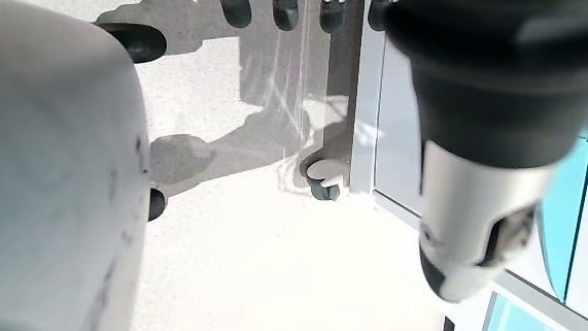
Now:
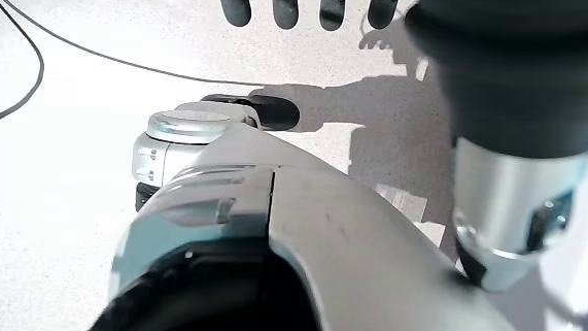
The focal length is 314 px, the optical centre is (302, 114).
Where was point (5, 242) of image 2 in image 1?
out of view
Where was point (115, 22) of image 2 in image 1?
out of view
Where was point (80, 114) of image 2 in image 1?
out of view
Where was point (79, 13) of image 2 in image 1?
out of view
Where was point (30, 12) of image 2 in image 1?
out of view
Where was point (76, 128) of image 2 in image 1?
out of view
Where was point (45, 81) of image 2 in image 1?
out of view
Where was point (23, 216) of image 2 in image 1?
out of view
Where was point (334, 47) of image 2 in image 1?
out of view
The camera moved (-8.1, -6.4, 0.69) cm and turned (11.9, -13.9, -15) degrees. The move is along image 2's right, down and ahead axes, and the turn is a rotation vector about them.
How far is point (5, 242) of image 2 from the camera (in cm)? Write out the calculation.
In image 1: out of view, so can't triangulate
Depth by eye ≈ 58.6 cm
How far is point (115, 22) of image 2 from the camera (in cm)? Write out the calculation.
In image 1: out of view, so can't triangulate
Depth by eye ≈ 60.1 cm
